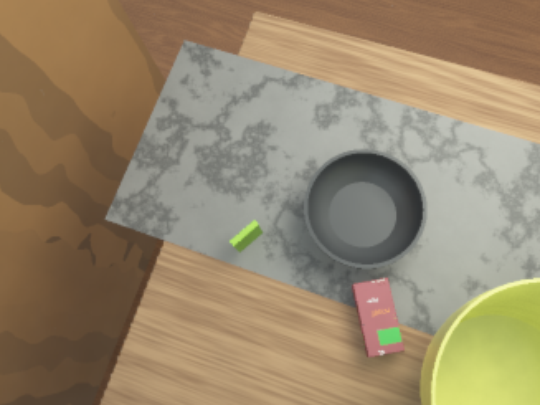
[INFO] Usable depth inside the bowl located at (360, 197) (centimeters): 4.0
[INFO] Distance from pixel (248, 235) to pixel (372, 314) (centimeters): 17.9
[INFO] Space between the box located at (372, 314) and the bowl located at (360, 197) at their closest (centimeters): 1.4
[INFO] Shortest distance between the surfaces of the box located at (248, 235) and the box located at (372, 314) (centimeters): 13.4
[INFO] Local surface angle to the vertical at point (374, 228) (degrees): 90
